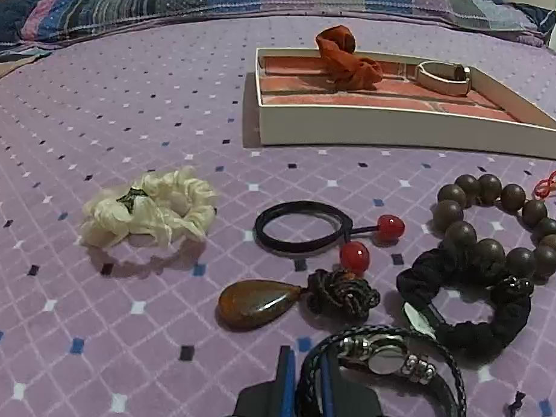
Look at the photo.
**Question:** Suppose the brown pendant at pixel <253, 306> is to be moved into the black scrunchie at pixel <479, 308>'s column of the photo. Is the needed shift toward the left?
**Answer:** No.

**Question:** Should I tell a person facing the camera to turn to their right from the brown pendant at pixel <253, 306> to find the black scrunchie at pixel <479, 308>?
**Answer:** No.

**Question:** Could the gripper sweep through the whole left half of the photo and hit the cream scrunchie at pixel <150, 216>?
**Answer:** Yes.

